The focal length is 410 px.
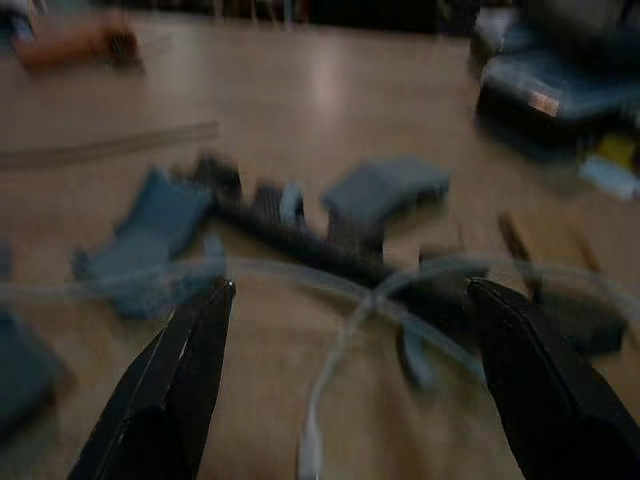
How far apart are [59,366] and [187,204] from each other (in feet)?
0.300

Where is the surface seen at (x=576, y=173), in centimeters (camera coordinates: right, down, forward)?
(16.6, -4.0, 26.3)

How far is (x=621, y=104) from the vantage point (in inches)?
10.53

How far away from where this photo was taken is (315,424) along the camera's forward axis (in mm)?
141

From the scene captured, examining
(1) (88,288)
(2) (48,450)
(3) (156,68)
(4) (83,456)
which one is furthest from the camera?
(3) (156,68)

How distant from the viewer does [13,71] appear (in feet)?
1.321

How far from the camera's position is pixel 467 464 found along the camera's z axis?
0.133m

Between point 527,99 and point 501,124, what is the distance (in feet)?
0.092

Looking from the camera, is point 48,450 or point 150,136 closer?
point 48,450

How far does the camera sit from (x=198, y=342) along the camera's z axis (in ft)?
0.268

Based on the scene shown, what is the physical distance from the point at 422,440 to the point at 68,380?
0.132m

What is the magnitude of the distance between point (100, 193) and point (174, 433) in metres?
0.219

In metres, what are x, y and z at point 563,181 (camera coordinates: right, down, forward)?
(0.153, -0.034, 0.256)

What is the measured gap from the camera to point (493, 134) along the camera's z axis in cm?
30.4

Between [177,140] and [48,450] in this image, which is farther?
[177,140]

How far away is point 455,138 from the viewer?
0.300m

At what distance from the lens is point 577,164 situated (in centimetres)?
27.1

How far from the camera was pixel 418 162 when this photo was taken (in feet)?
0.815

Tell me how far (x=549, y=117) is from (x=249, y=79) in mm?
262

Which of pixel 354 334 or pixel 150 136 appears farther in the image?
pixel 150 136

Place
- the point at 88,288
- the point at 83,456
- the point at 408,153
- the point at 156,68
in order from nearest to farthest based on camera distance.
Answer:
the point at 83,456 → the point at 88,288 → the point at 408,153 → the point at 156,68

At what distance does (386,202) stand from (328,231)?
35 mm

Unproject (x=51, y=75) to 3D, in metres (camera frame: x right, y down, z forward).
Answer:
(-0.266, -0.157, 0.396)
